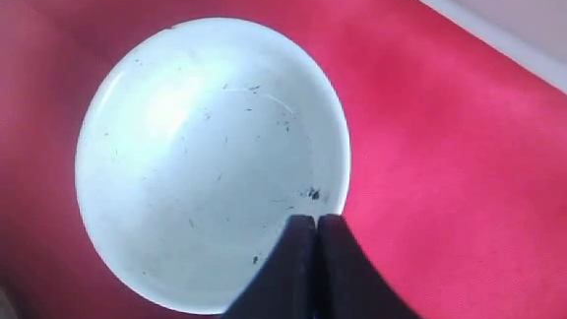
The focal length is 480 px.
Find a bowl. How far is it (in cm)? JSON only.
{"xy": [213, 139], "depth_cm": 26.4}
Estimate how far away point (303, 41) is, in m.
0.259
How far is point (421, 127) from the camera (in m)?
0.241
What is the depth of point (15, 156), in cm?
28.7
